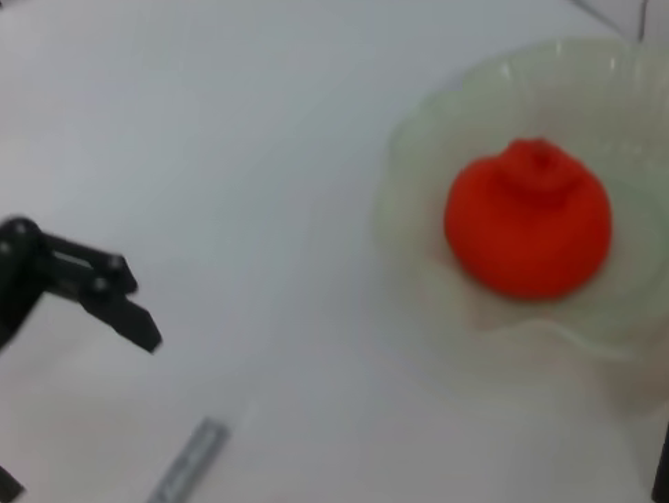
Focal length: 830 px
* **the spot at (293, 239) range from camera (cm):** 49.4
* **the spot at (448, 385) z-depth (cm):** 41.0
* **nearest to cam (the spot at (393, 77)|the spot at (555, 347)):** spot at (555, 347)
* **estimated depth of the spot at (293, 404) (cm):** 42.0
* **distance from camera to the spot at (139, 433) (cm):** 42.7
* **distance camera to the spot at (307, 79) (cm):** 59.1
